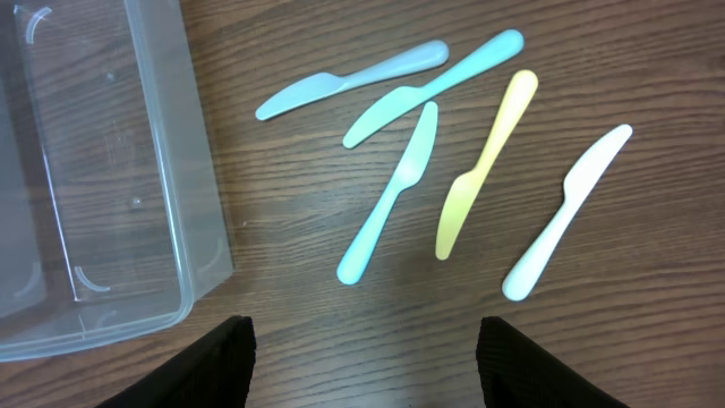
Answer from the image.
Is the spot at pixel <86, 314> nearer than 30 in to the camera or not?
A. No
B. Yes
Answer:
B
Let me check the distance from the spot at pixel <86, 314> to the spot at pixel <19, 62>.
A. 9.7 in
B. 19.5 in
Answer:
A
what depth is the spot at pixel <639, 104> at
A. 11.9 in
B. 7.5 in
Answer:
A
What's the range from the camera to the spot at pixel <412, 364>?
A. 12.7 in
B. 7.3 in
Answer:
A
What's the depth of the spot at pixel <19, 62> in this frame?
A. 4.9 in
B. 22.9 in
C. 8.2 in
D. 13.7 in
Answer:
D
